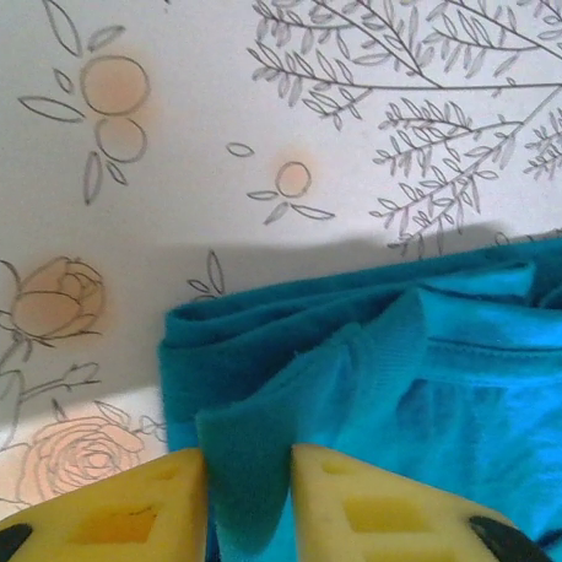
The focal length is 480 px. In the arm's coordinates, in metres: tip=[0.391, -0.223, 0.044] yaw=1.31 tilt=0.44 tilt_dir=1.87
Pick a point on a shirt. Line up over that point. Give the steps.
Shirt: at (458, 368)
Where the gripper would land: (250, 470)
Error right in the image ≈ 0.063 m
Error up in the image ≈ 0.008 m
Image right, in the arm's axes = (cos(yaw), sin(yaw)) = (cos(1.31), sin(1.31)) = (0.258, 0.966)
Image up, in the arm's axes = (-sin(yaw), cos(yaw)) = (-0.966, 0.258)
Move = error right * image right + error up * image up = 0.063 * (0.258, 0.966) + 0.008 * (-0.966, 0.258) = (0.009, 0.063) m
Target = tip + move = (0.391, -0.223) + (0.009, 0.063) = (0.400, -0.160) m
Length of the move = sqrt(0.009^2 + 0.063^2) = 0.064 m
Lined up before moving (within 0.02 m)? 0.064 >= 0.02, so no
